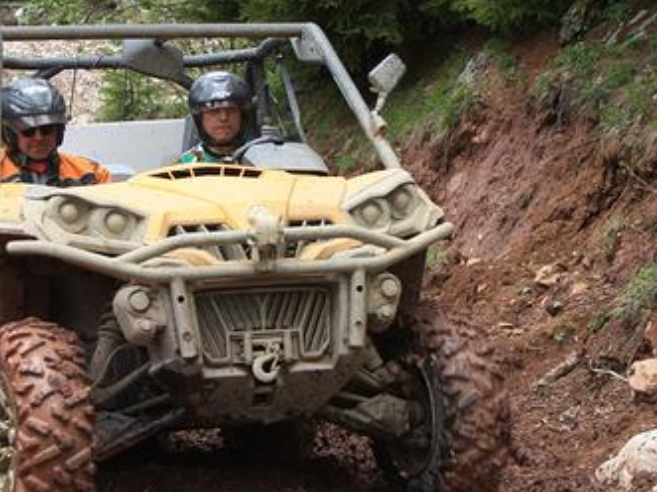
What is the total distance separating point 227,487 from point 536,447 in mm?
1739

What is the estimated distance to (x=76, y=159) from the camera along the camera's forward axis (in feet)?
24.2

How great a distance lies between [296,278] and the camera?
5831mm

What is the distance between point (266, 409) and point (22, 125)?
6.16ft

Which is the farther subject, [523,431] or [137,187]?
[523,431]

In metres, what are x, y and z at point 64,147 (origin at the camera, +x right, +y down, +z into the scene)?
(-1.35, -0.50, 7.92)

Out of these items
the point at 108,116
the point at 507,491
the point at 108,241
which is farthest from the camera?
the point at 108,116

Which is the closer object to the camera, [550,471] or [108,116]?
[550,471]

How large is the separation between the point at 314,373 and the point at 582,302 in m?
3.13

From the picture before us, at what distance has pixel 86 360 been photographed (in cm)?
622

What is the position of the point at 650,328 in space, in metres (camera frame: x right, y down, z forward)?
(1.62, 0.42, 7.77)

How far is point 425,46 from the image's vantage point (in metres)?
12.7

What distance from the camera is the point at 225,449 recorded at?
733 centimetres

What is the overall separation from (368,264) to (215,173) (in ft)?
3.29

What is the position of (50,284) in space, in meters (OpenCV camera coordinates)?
(-1.18, 0.16, 6.54)

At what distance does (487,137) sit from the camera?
1101 cm

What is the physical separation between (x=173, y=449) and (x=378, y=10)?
5.57 m

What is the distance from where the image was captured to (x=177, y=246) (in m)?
5.74

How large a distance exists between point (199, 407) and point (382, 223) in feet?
3.44

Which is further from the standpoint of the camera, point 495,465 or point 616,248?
point 616,248

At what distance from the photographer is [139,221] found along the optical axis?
19.4 feet

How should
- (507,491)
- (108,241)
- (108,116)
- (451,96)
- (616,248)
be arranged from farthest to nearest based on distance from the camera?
1. (108,116)
2. (451,96)
3. (616,248)
4. (507,491)
5. (108,241)

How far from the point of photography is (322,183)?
635cm
